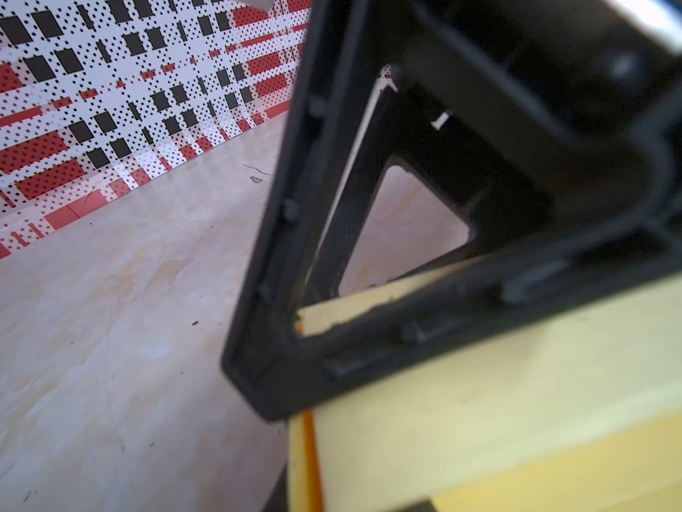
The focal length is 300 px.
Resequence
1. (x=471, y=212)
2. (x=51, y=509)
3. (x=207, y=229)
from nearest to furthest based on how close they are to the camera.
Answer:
(x=471, y=212) → (x=51, y=509) → (x=207, y=229)

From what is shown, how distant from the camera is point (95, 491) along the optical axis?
0.148 metres

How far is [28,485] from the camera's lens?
15.6cm

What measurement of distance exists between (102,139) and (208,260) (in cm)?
29.8

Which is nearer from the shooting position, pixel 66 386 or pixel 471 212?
pixel 471 212

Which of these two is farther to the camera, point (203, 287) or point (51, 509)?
point (203, 287)

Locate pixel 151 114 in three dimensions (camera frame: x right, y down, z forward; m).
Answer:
(-0.277, -0.194, 0.451)

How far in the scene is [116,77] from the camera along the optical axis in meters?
0.406

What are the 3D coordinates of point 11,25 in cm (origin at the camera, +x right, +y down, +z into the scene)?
(-34.6, -22.7, 32.6)

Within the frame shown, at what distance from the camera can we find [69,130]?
1.272 feet

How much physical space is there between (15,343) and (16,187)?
0.239 metres

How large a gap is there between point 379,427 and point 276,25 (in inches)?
25.70

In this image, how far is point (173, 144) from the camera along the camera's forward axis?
48.4cm

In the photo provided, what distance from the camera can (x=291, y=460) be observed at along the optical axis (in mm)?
62

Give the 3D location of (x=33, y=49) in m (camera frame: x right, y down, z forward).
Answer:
(-0.340, -0.214, 0.344)

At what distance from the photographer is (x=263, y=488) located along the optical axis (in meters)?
0.137

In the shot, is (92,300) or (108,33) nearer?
(92,300)

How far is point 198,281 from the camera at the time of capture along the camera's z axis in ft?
0.810

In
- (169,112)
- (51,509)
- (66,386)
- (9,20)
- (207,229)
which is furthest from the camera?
(169,112)

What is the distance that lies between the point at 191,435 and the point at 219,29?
54.1 cm

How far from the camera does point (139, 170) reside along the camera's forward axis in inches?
17.99

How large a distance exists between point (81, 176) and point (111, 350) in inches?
12.49
